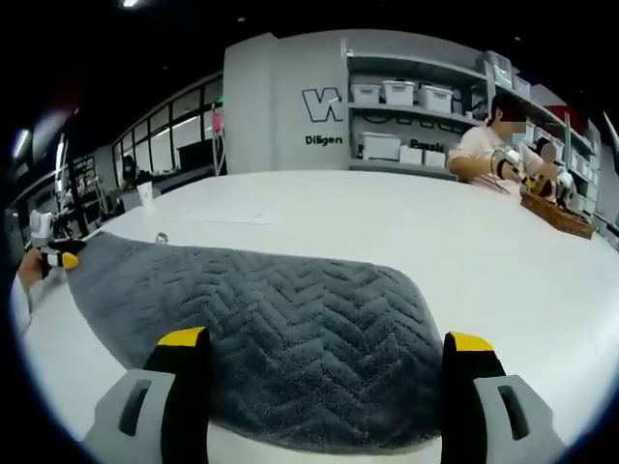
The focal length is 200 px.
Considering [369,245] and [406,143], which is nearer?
[369,245]

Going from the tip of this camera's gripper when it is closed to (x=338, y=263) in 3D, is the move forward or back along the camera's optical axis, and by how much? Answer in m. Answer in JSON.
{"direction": "forward", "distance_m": 0.065}

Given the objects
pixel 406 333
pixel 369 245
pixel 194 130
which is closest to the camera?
pixel 406 333

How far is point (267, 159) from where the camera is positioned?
8.148ft

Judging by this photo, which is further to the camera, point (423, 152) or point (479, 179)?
point (423, 152)

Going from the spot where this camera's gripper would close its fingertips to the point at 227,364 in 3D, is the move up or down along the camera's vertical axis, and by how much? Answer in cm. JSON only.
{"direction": "down", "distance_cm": 2.1}

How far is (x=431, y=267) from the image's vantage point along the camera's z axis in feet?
0.678

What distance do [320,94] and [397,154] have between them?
4.053 ft

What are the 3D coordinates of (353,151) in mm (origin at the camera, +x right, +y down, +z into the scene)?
(404, -1074, 2273)

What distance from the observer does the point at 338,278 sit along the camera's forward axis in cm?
17.1

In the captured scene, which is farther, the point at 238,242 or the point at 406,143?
the point at 406,143

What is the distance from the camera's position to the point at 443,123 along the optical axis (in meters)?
1.880

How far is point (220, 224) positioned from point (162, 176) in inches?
104.43

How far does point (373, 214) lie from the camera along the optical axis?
36.3 centimetres

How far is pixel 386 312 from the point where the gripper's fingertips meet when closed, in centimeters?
3.6

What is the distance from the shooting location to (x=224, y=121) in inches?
89.01

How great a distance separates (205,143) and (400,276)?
375.6 cm

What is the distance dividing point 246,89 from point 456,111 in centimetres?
273.9

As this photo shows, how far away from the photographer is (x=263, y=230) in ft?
1.014

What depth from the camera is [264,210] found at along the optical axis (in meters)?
0.403

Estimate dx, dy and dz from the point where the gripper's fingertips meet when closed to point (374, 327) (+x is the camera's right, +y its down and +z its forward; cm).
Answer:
(2.5, 0.1, -0.5)

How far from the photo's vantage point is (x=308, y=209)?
0.394 meters

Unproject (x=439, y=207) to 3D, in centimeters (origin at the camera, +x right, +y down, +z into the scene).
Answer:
(27.3, -7.6, 40.7)

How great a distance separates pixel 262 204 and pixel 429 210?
36.4 cm

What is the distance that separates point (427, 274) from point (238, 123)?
2894 mm

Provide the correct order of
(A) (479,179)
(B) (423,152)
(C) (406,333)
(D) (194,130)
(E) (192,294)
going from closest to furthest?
(C) (406,333)
(E) (192,294)
(A) (479,179)
(B) (423,152)
(D) (194,130)

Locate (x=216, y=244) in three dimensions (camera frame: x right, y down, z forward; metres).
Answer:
(-0.152, 0.005, 0.273)
